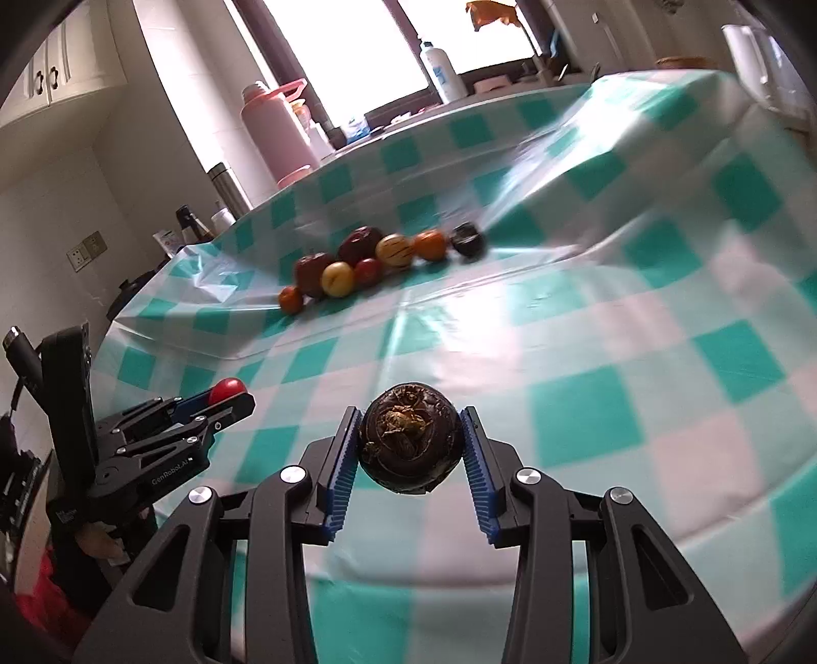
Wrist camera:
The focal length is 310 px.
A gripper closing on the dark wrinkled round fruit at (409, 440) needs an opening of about 1.5 inches.
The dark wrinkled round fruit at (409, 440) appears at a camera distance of 4.0 inches.
